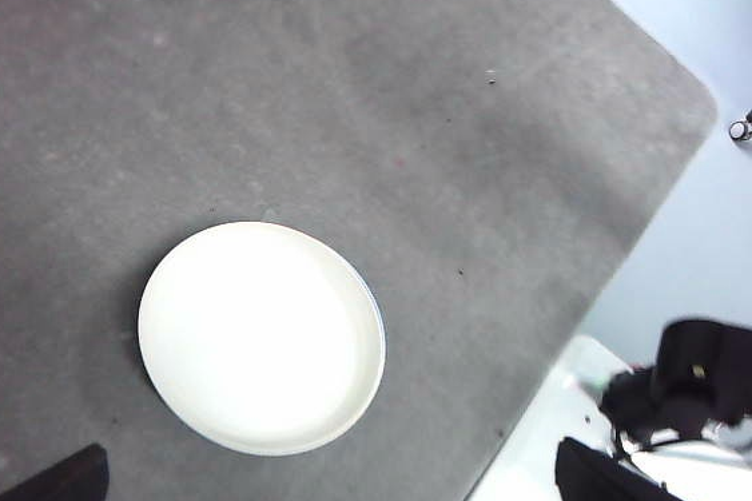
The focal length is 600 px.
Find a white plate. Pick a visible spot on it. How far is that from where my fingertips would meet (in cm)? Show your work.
Where the fingertips would meet: at (339, 457), depth: about 12.3 cm
White plate: at (261, 337), depth: about 51.2 cm
Forward = object depth - fingertip depth = 51.2 - 12.3 = 38.9 cm
Right of the fingertips: about -6.3 cm
Down from the fingertips: about -0.8 cm
Total distance = sqrt(forward^2 + right^2 + down^2) = sqrt(38.9^2 + (-6.3)^2 + (-0.8)^2) = 39.4 cm
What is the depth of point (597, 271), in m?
0.66
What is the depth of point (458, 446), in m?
0.54
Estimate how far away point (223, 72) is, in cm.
61.2
